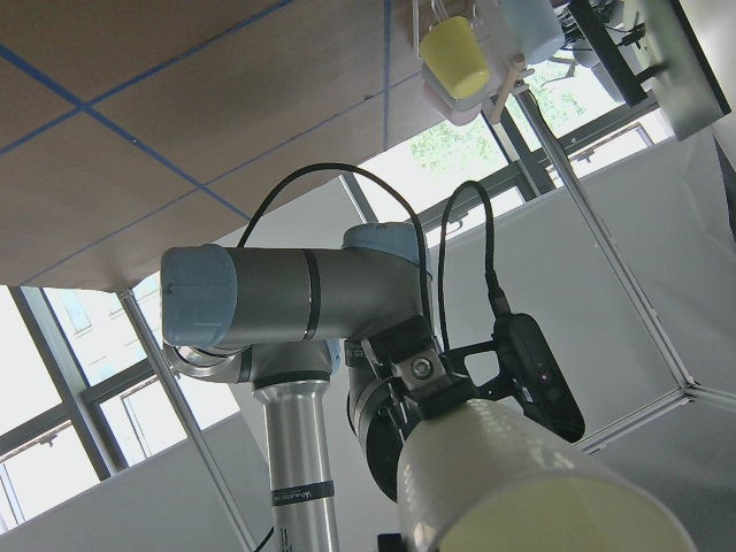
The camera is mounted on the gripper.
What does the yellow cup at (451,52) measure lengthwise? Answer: 9.9 cm
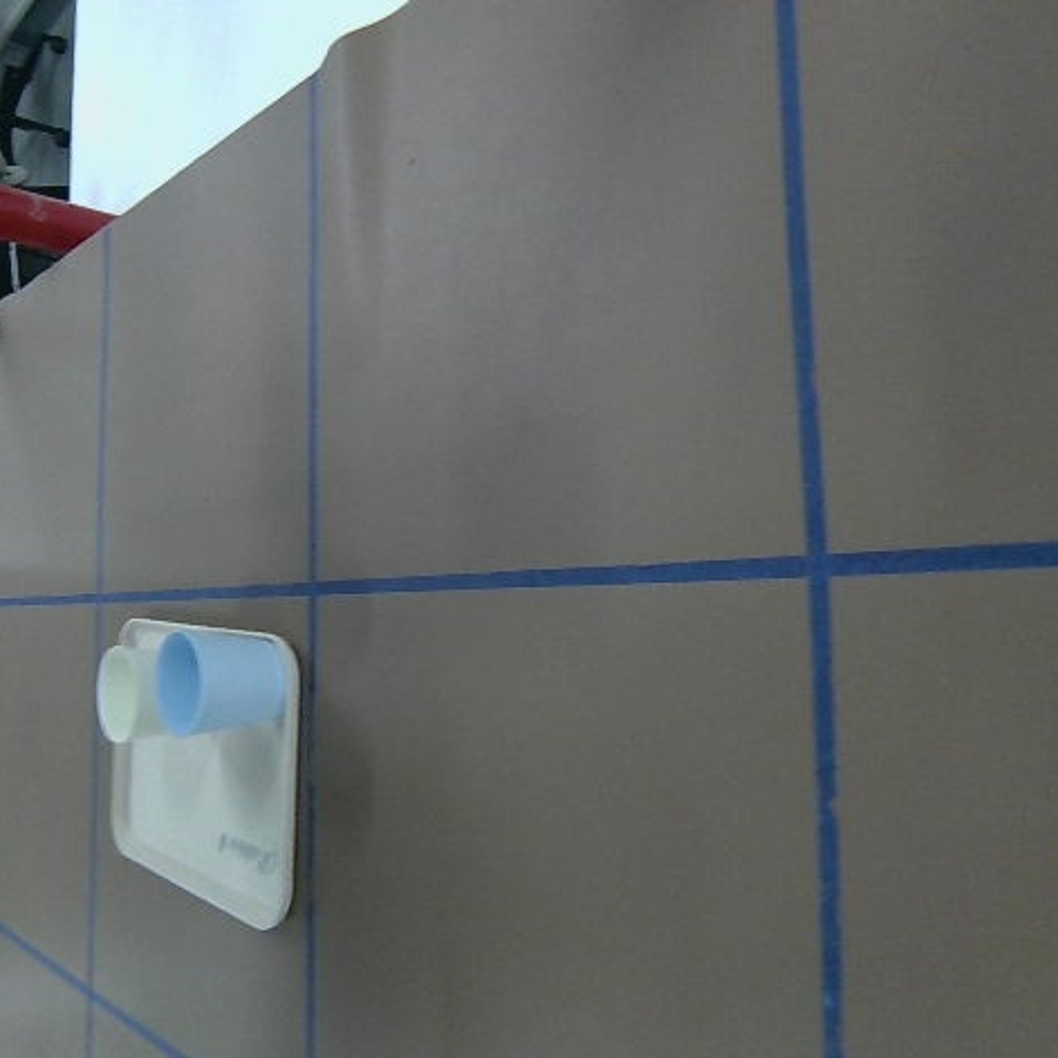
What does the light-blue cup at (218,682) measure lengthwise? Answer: 9.6 cm
